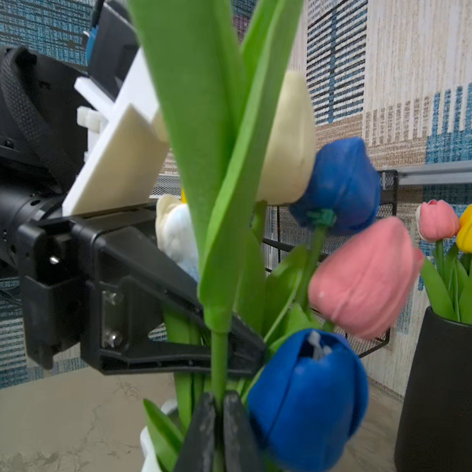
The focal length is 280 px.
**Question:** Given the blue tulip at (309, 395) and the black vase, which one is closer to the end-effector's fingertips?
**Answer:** blue tulip

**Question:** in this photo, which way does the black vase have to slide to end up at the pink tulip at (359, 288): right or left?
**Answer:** left

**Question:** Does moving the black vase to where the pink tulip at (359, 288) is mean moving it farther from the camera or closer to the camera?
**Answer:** closer

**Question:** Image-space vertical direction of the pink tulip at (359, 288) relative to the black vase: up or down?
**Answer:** up

